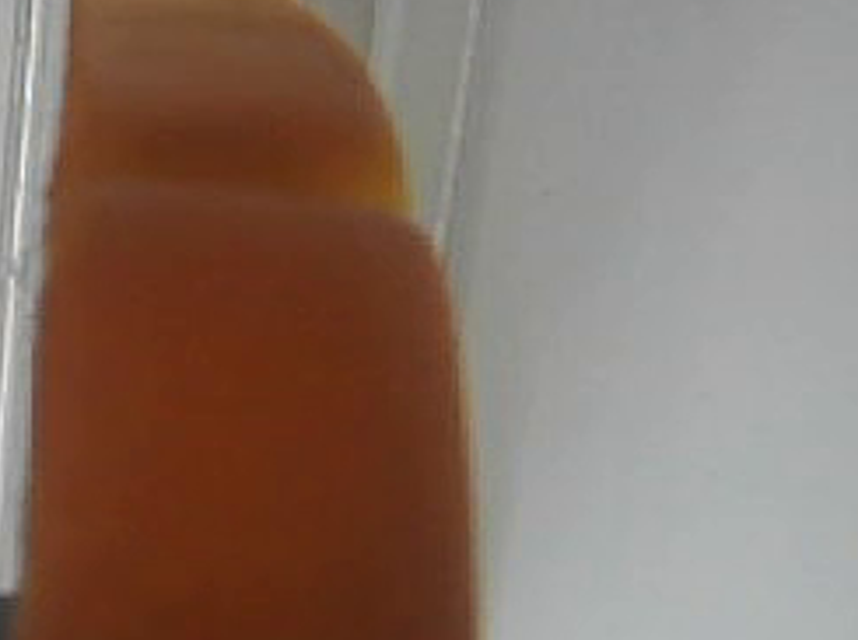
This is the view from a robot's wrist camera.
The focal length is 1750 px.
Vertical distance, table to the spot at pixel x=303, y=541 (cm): 13.3
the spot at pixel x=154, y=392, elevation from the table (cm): 13.1
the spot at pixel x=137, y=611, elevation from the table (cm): 13.6
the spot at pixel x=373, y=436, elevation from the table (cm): 13.0
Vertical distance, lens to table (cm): 20.1
